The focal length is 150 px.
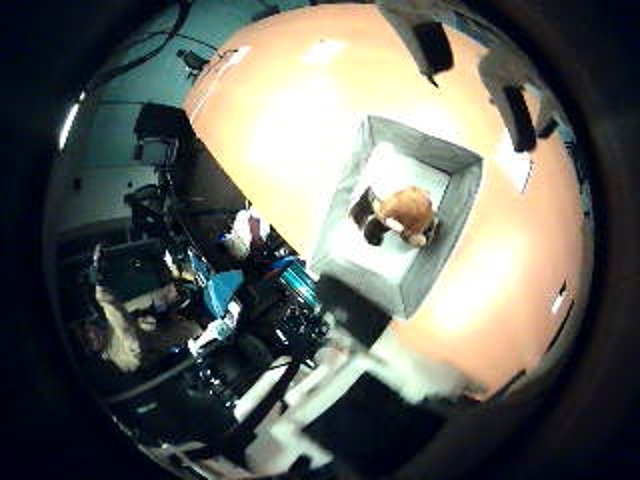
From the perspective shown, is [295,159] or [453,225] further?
[295,159]

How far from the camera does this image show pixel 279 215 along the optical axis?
0.51 m

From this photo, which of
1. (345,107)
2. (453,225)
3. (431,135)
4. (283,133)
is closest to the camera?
(431,135)

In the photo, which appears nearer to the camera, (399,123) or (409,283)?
(399,123)

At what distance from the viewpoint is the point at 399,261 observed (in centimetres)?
36.4

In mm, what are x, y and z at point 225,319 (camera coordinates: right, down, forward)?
(-457, 416, 618)

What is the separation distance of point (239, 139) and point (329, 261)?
0.66 m

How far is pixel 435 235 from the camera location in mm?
277

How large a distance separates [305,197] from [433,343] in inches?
25.47

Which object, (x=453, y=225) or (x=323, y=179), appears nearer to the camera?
(x=453, y=225)

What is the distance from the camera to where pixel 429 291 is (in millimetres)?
210

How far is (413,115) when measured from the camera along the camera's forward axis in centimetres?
29.0

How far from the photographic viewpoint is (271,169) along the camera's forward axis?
0.50m

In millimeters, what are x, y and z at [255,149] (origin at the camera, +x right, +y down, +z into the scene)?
(-246, -349, 524)

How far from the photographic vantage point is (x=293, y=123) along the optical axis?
44.1 cm

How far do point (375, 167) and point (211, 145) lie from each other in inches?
35.04

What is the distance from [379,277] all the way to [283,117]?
2.050 ft

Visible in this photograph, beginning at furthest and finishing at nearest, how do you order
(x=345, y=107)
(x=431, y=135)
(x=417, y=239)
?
(x=345, y=107) > (x=417, y=239) > (x=431, y=135)

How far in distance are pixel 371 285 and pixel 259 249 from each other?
1033 mm

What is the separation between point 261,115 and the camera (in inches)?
19.39

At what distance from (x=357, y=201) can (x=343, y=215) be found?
52mm

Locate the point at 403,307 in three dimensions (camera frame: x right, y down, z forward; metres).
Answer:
(0.182, 0.150, 0.271)

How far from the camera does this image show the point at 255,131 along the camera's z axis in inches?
20.27
